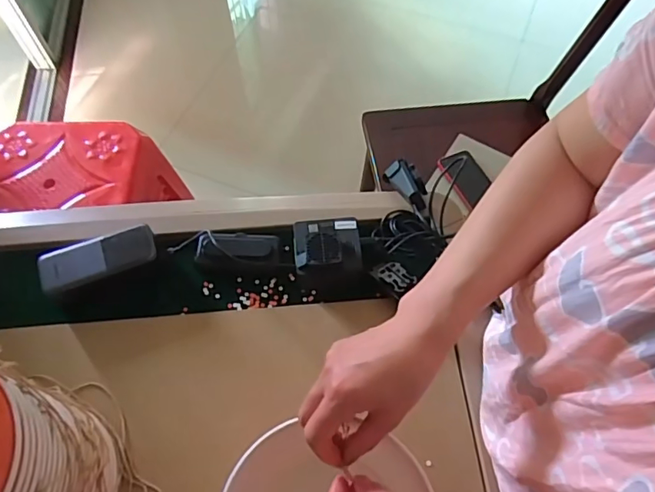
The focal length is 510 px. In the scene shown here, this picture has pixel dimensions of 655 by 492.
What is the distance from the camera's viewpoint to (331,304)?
0.592m

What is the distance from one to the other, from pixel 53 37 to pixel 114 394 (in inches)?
72.78

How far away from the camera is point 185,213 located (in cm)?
65.8

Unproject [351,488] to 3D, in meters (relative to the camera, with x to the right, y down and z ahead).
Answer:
(0.018, 0.180, 0.379)

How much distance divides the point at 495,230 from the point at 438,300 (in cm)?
7.1

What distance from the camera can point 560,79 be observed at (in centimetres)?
112.6

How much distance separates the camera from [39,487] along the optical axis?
366 millimetres

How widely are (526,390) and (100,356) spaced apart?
445mm

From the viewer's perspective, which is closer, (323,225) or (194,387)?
(194,387)

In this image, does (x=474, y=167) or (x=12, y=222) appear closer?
(x=12, y=222)

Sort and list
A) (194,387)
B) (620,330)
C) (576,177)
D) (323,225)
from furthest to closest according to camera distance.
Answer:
1. (323,225)
2. (194,387)
3. (576,177)
4. (620,330)

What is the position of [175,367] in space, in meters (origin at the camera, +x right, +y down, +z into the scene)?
(-0.165, 0.132, 0.554)

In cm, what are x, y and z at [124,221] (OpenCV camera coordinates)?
(-26.1, -3.2, 65.3)

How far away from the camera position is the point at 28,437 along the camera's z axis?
368 millimetres

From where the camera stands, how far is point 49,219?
663 mm

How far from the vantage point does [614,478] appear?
289mm

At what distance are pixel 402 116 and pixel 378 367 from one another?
88.3 cm

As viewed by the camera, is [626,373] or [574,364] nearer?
[626,373]

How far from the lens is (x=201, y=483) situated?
496mm

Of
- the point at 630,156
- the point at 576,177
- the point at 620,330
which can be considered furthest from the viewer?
the point at 576,177

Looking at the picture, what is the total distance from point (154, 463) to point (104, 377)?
0.113m

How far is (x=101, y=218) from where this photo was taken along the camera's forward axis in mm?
661

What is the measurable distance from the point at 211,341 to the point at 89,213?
26.0 cm
